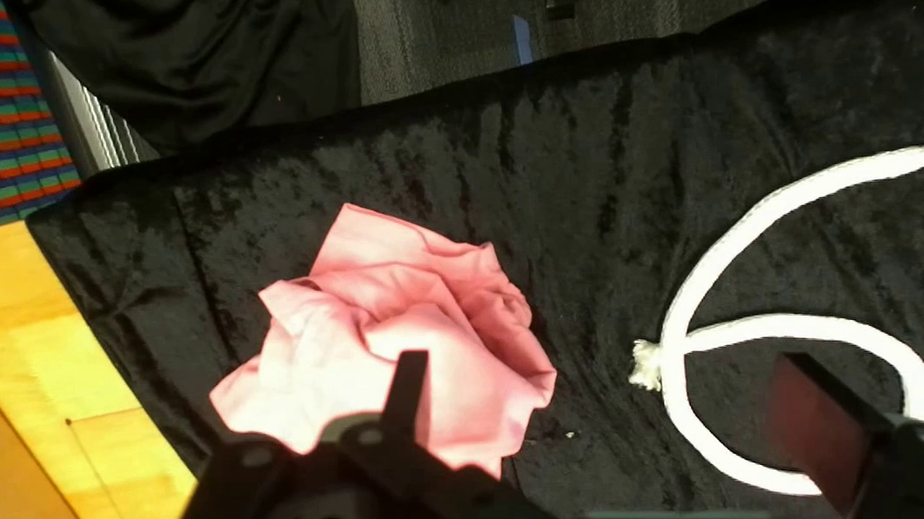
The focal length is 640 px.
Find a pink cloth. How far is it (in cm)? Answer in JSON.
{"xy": [405, 290], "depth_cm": 35.8}
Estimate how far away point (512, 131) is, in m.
0.361
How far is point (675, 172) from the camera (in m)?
0.361
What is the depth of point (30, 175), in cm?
87.8
